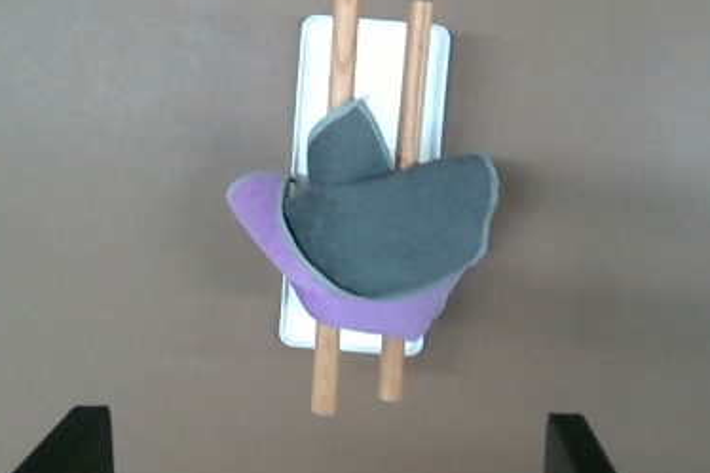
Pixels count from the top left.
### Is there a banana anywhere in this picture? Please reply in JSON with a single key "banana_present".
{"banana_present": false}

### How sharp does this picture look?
The picture looks a little soft, without much fine detail.

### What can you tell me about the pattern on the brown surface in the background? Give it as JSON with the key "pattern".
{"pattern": "plain"}

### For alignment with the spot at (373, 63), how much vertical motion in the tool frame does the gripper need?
up by 11.0 cm

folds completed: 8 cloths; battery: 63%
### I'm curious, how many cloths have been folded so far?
So far, 8 cloths have been folded.

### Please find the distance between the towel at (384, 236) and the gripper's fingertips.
roughly 25.0 cm

